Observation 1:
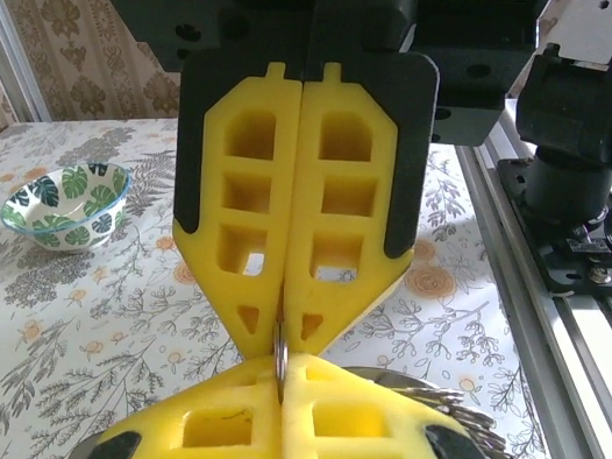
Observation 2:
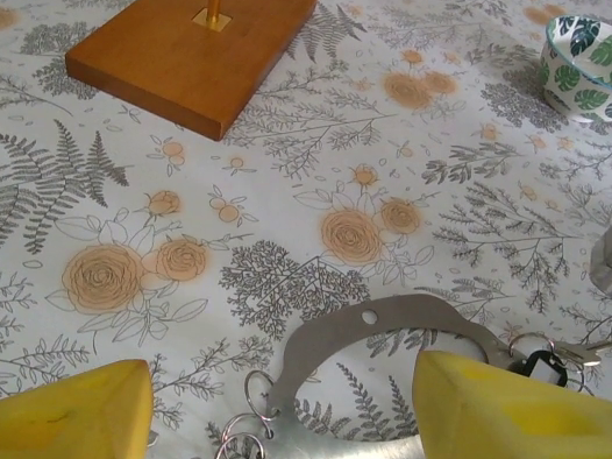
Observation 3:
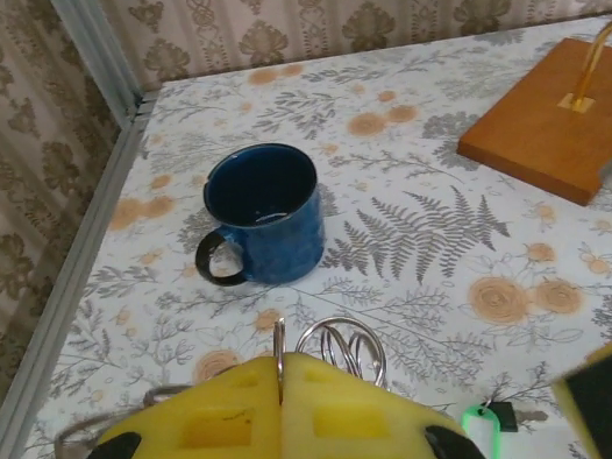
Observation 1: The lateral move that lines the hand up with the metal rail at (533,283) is 202mm to the right.
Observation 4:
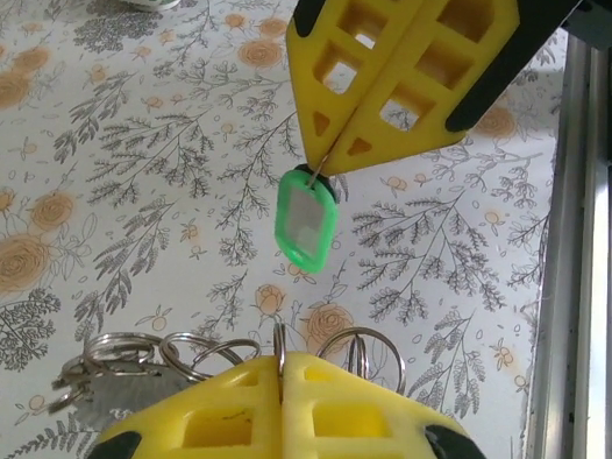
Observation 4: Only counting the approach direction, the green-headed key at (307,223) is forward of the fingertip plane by 56mm.
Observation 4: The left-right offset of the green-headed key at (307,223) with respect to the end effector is 8mm to the right.
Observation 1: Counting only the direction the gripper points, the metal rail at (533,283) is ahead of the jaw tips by 226mm.
